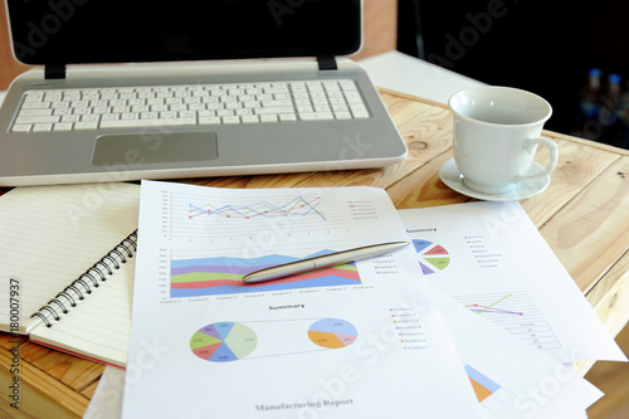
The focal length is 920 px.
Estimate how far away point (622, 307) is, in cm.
69.3
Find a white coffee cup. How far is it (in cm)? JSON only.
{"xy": [500, 137], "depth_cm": 76.3}
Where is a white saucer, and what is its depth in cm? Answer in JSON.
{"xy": [512, 195], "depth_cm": 79.4}
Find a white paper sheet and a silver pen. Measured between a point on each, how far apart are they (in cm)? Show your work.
White paper sheet: at (507, 277), depth ~ 70.3 cm
Silver pen: at (322, 262), depth ~ 69.8 cm
Difference in the image plane ~ 14.2 cm
Depth difference = 70.3 - 69.8 = 0.5 cm
Distance = sqrt(difference in the image plane**2 + depth difference**2) = sqrt(14.2**2 + 0.5**2) = 14.2 cm
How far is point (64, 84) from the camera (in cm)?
91.8
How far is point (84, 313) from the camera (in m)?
0.654
